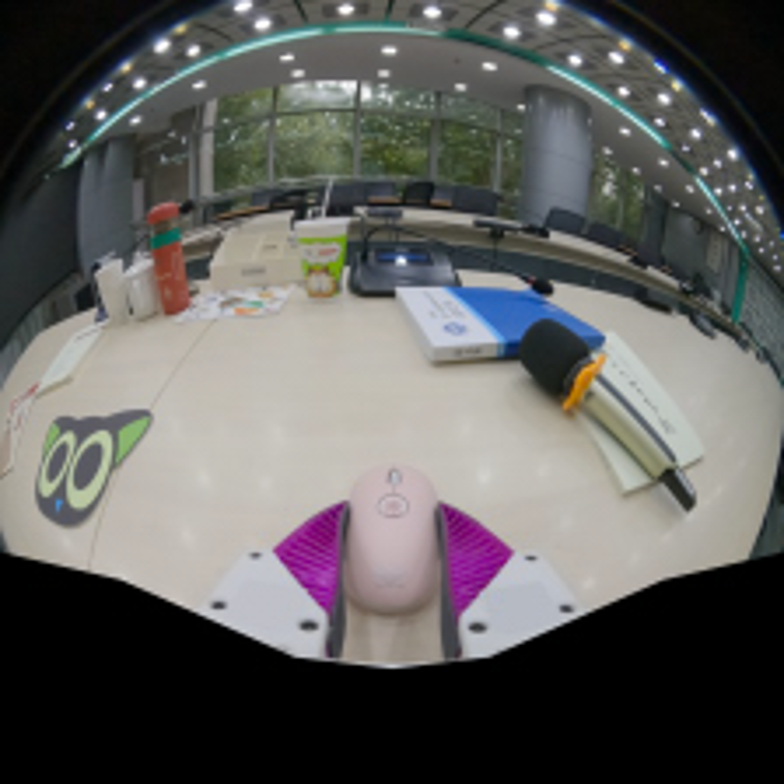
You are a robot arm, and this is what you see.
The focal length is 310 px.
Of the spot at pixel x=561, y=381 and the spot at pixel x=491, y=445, the spot at pixel x=491, y=445 is lower.
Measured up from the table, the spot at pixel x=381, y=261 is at 4.6 centimetres.
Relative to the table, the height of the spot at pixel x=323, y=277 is 4.6 centimetres.
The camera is 19.3 centimetres above the table.
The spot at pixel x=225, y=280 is 2.3 centimetres above the table.
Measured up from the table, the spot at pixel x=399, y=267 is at 4.2 centimetres.
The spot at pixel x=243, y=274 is 3.0 centimetres above the table.
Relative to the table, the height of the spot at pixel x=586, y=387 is 4.6 centimetres.
